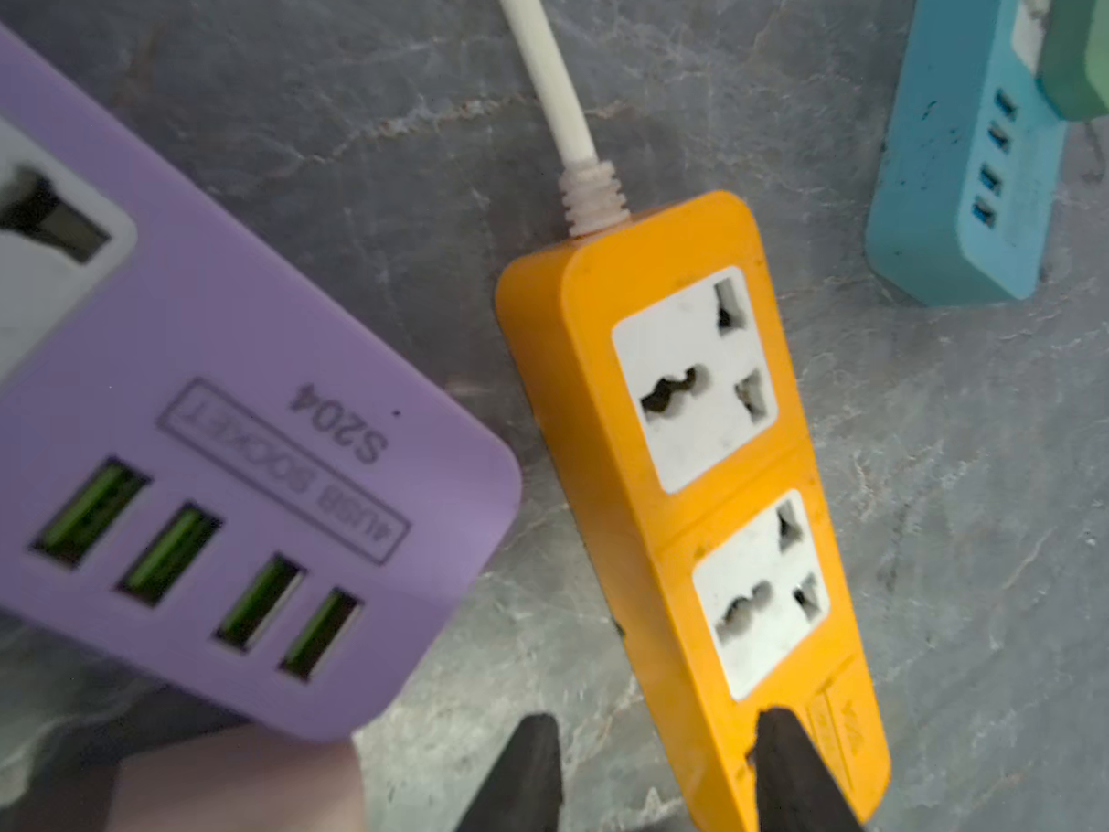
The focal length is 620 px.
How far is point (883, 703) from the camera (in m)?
0.219
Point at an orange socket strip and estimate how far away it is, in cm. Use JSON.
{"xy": [620, 424], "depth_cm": 11.4}
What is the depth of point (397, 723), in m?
0.126
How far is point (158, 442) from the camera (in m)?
0.077
